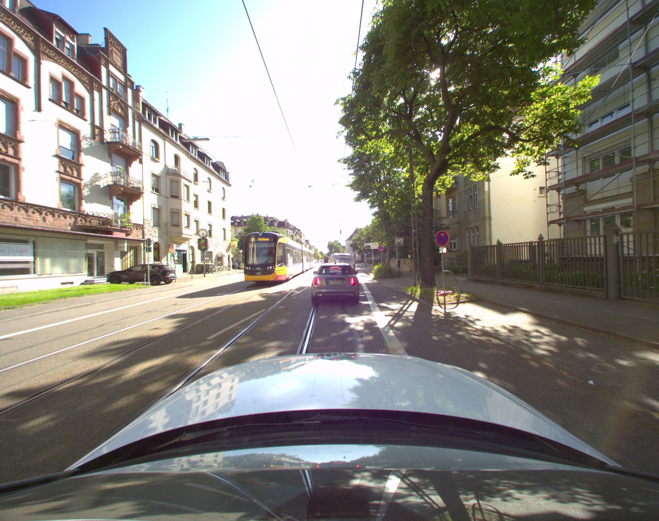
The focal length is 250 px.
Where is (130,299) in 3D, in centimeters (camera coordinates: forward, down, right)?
(1170, 187, -965)

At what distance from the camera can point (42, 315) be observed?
864cm

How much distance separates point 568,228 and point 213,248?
130ft

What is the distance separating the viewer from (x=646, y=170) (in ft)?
36.3

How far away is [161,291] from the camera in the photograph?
604 inches

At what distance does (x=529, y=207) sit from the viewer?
22.5 metres

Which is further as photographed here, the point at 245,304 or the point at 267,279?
the point at 267,279

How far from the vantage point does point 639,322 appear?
5.08 meters

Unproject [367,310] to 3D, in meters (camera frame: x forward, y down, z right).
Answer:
(7.33, 1.52, 1.00)

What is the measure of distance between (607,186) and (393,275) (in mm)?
12755

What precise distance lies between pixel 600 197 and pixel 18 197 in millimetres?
32186

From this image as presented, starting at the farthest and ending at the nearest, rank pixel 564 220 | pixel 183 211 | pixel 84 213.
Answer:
pixel 183 211 > pixel 84 213 > pixel 564 220

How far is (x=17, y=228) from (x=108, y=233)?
553 centimetres

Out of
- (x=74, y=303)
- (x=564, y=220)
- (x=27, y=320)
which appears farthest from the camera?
(x=564, y=220)

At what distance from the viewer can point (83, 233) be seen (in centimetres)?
1676

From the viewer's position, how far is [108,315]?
7.81 meters

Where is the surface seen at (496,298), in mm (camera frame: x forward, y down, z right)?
(8444, 1332, 5579)

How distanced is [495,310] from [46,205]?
24561 millimetres

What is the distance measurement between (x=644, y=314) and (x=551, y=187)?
12.1 metres

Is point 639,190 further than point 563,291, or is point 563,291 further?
point 639,190

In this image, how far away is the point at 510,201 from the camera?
2240cm

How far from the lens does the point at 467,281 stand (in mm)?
14082

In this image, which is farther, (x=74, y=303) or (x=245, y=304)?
(x=74, y=303)
